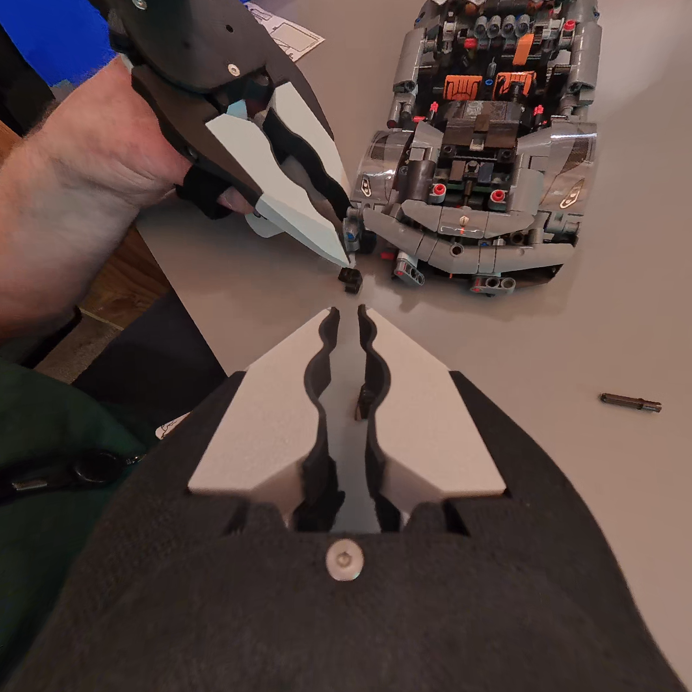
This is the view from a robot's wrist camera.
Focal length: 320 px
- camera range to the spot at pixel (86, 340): 126.1 cm
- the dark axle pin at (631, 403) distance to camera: 15.8 cm
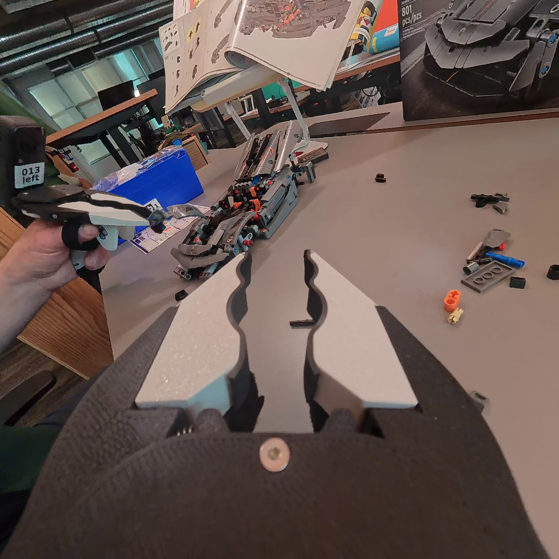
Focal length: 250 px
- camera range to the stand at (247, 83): 48.9 cm
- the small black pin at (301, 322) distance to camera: 22.2 cm
